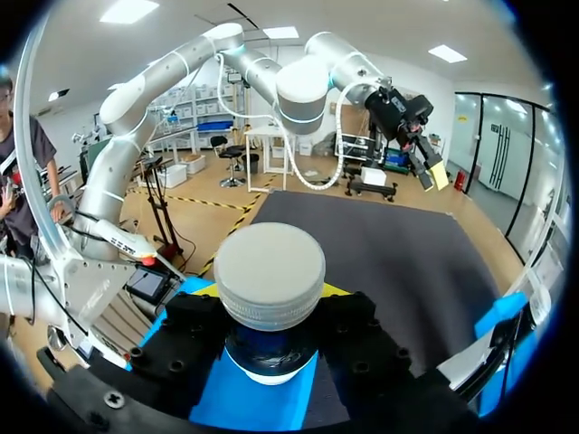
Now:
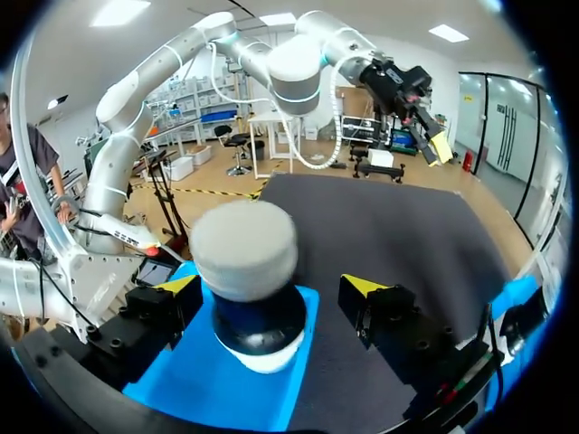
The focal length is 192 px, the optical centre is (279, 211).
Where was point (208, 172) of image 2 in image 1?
[201, 181]
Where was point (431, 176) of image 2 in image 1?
[422, 196]
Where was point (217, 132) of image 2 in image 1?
[213, 142]
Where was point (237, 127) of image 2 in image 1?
[232, 138]
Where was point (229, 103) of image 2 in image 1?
[226, 114]
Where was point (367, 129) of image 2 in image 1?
[361, 147]
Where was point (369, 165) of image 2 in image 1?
[362, 183]
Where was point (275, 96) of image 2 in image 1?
[280, 114]
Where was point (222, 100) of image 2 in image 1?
[219, 110]
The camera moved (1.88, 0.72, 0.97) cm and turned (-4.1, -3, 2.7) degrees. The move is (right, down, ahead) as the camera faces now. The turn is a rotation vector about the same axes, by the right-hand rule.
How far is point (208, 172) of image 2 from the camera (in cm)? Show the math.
In image 1: (201, 181)
Lens distortion: small
Without the rotation = (201, 181) rotated by (4.1, 3, -2.7) degrees = (210, 171)
Disparity in x = 210 − 208 = 2 px, too small to triangulate
Depth ≈ 257.7 cm
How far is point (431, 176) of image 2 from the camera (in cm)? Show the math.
In image 1: (422, 196)
Lens distortion: too large to triangulate
Depth ≈ 221.5 cm
